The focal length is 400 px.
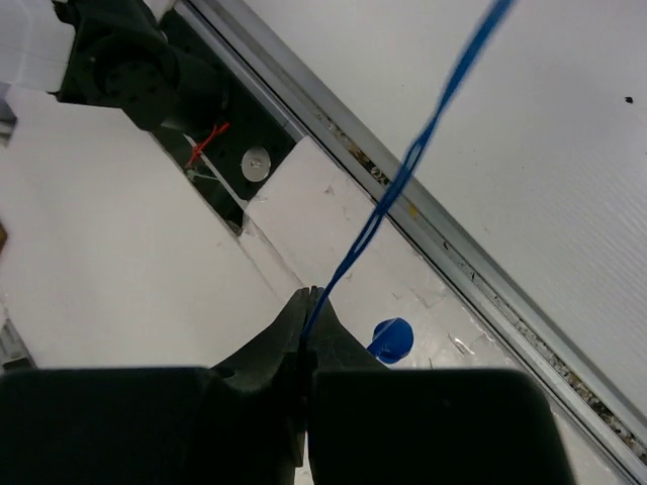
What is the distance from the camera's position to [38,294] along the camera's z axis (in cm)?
54.6

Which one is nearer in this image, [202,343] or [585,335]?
[585,335]

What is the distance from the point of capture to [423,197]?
28.6 cm

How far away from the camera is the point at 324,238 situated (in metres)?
0.325

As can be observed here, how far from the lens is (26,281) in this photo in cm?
56.0

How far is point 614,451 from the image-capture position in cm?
24.0

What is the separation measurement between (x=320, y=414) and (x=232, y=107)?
361 millimetres

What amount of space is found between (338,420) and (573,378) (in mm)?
276

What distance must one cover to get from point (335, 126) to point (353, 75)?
4.1 cm

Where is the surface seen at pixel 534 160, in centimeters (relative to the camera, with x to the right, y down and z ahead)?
(13.2, -5.4, 25.1)

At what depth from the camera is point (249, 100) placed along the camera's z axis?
13.67 inches

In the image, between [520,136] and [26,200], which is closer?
[520,136]

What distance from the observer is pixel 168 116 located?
0.308 metres

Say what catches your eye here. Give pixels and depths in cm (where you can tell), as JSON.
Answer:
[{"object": "metal rail", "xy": [475, 273], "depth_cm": 27.2}, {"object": "blue cable", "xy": [404, 172]}]

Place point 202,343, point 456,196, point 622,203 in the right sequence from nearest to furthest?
point 622,203, point 456,196, point 202,343

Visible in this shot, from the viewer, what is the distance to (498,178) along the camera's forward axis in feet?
0.858

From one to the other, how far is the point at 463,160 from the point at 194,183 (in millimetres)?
262

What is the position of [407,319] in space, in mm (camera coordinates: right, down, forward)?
(61, 55, 293)
